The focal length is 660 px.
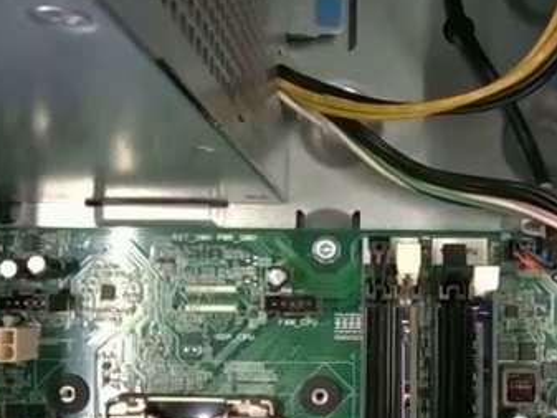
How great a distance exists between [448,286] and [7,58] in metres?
0.12

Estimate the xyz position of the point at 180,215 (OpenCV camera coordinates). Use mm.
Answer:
(-29, 2, 206)

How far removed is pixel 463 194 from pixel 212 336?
8.5 cm

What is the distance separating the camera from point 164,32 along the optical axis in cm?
8.9

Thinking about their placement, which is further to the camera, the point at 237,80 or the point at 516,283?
the point at 516,283

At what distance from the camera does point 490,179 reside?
0.19m

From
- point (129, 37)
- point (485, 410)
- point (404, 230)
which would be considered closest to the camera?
point (129, 37)

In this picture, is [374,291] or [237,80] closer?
[237,80]

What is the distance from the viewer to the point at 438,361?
18.0 centimetres

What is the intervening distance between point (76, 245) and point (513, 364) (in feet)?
0.44

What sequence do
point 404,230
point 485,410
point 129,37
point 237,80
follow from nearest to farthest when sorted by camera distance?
point 129,37, point 237,80, point 485,410, point 404,230

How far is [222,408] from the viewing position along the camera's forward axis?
19.1cm

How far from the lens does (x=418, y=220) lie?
7.94 inches

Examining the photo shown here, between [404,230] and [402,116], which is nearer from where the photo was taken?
[402,116]

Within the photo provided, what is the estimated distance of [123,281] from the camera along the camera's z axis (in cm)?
20.2

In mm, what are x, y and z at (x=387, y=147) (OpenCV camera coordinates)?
(31, -17, 187)

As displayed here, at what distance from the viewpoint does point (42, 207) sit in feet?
0.72

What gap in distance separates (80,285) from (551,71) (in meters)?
0.14

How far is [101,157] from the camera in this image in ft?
0.48

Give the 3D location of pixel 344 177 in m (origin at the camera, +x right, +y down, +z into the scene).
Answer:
(0.021, -0.010, 0.208)

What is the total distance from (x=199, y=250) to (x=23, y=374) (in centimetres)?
6.4

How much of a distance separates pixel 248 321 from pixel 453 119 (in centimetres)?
8.9

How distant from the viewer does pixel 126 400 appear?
0.19m
